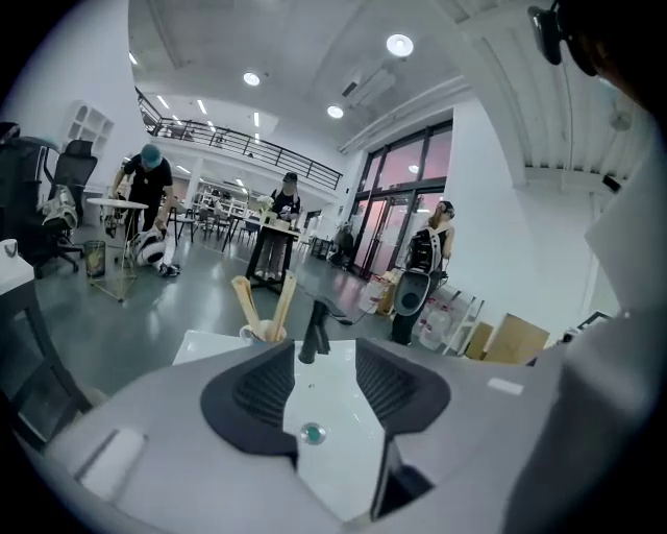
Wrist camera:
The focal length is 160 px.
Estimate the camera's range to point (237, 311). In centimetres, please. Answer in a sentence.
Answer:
The distance between the lens and point (237, 311) is 119.0 cm.
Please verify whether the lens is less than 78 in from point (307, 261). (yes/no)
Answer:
no
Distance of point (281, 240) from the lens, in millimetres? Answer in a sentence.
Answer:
The z-distance from the camera to point (281, 240) is 2123 mm.
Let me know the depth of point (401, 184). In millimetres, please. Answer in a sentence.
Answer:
Point (401, 184) has a depth from the camera of 3567 mm.
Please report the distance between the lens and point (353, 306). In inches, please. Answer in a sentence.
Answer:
Point (353, 306) appears at a camera distance of 88.6 in.
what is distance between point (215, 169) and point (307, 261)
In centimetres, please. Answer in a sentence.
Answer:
The Euclidean distance from point (215, 169) to point (307, 261) measures 519.3 cm.
